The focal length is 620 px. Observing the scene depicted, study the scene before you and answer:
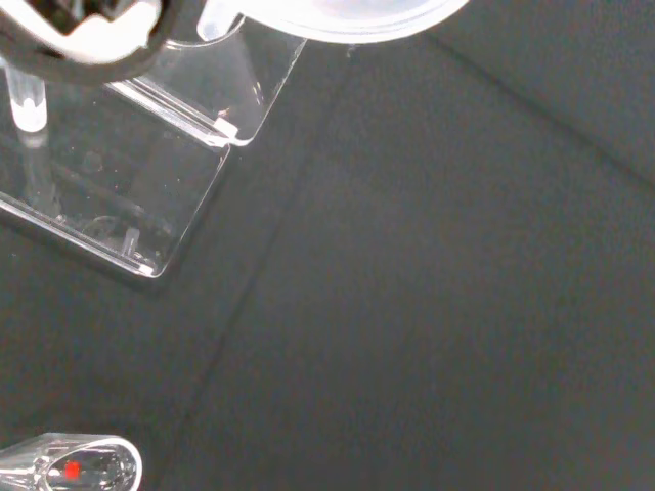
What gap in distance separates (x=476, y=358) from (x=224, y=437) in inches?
6.94

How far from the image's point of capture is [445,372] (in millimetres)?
411

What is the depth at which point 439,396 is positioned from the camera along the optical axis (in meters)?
0.406

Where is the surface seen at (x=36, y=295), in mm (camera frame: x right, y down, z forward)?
(-152, 25, 327)

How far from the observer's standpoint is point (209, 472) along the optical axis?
341 mm

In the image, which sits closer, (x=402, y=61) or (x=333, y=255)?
(x=333, y=255)

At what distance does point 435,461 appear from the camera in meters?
0.395

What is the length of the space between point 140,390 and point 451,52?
0.323m

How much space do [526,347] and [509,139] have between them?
0.156 m

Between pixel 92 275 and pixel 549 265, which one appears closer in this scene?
pixel 92 275

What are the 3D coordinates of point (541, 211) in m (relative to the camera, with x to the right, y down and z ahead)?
(0.159, -0.027, 0.472)

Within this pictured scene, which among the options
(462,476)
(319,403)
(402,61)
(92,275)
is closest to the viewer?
(92,275)

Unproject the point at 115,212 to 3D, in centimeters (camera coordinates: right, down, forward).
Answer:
(-12.0, -1.9, 35.0)

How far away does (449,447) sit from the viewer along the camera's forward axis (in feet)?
1.315

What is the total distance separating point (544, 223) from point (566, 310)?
0.217 feet

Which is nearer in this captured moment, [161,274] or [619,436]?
[161,274]

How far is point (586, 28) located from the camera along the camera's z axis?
53.3 cm

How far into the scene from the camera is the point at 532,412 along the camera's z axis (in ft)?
1.415

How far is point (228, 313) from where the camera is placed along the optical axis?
36.3 centimetres

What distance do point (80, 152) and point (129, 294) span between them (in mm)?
83

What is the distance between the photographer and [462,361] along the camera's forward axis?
418 mm

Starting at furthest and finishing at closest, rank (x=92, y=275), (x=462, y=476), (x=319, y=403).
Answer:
1. (x=462, y=476)
2. (x=319, y=403)
3. (x=92, y=275)

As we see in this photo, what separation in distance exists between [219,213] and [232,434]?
0.128 meters
